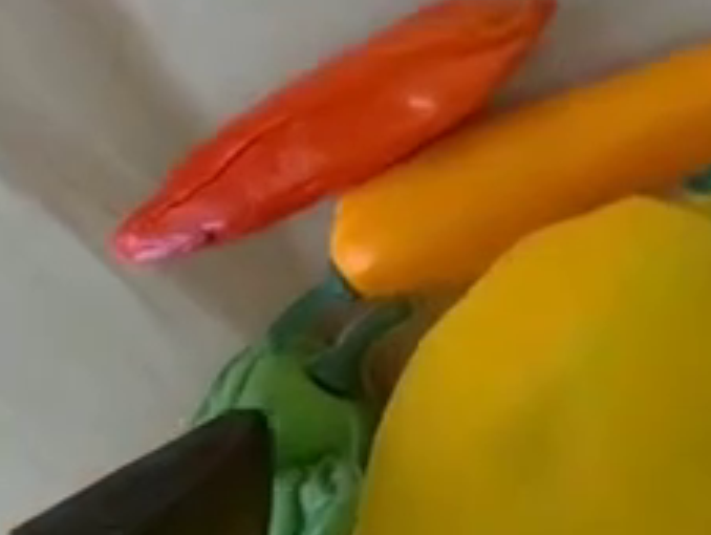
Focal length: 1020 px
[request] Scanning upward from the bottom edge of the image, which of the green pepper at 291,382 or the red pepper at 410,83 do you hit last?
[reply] the red pepper
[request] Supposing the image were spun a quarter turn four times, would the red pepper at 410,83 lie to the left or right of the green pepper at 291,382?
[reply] right
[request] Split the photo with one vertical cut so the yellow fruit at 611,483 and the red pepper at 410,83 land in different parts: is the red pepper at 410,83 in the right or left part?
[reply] left
